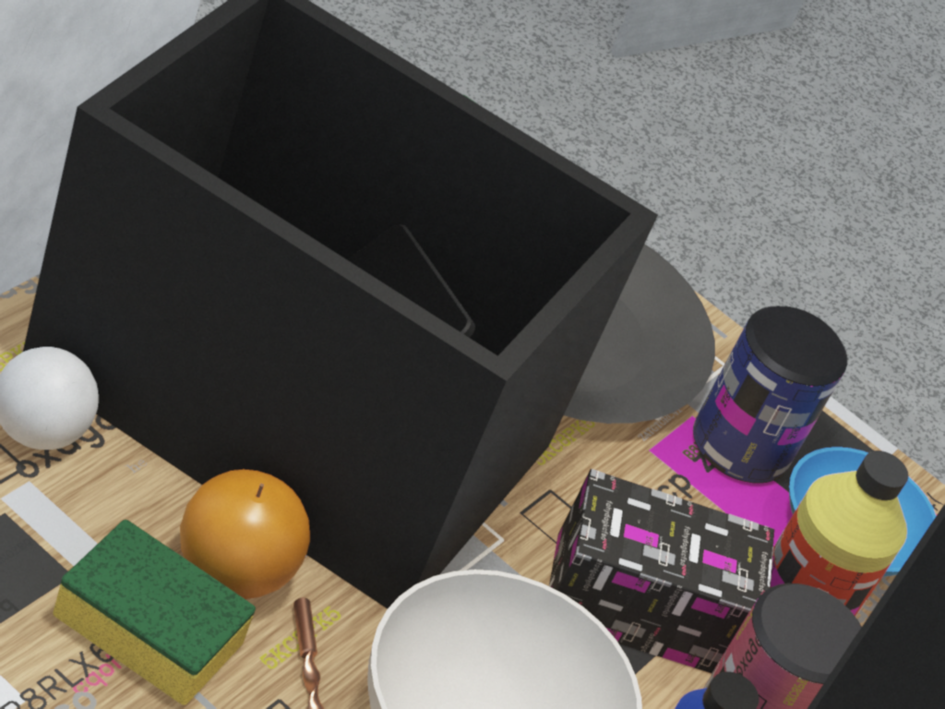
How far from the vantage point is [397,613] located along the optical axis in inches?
52.32

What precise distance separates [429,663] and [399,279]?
24.3 centimetres

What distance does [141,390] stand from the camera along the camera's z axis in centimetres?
141.4

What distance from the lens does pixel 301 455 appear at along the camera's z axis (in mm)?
1372

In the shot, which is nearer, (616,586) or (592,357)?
(616,586)

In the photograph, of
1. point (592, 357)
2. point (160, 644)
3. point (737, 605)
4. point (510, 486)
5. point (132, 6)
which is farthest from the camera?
point (132, 6)

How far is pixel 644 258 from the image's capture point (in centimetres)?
168.8

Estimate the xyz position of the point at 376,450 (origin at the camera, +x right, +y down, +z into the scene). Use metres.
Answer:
(-0.057, 0.057, 1.337)

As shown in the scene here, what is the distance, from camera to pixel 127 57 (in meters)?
1.90

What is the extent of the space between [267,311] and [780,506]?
17.28 inches

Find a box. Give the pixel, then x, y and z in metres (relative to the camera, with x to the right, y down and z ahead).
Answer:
[661, 569], at (0.117, 0.133, 1.402)

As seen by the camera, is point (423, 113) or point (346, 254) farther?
point (346, 254)

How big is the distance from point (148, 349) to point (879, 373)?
184.2 centimetres

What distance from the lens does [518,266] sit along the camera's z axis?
57.44 inches

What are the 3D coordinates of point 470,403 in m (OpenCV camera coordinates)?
(-0.001, 0.028, 1.279)

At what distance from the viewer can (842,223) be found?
10.763 ft

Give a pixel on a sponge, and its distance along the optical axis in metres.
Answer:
[153,611], 1.307 metres

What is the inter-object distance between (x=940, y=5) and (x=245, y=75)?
251.6cm

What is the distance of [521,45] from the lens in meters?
3.36
